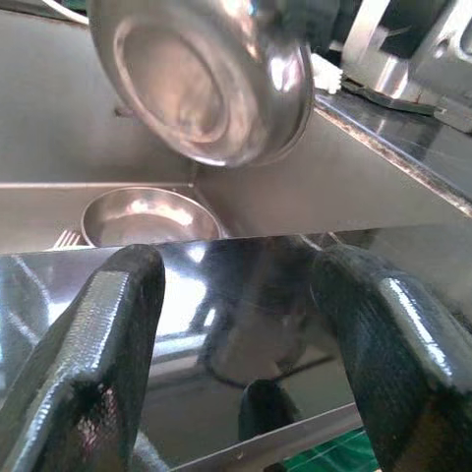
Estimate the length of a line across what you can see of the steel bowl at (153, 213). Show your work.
Actual span ≈ 16.8 cm
Endpoints: (82, 219), (207, 210)
Span in the image = sqrt((207 - 82)^2 + (219 - 210)^2) = 125 px
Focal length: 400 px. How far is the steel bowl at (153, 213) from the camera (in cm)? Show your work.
Distance from the camera = focal length * actual span / span in the image = 400 * 16.8 / 125 = 53.8 cm
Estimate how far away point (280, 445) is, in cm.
10.7
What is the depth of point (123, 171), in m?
0.587
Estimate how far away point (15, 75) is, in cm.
44.8
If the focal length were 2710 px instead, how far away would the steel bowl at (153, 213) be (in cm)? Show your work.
Distance from the camera = focal length * actual span / span in the image = 2710 * 16.8 / 125 = 364.2 cm
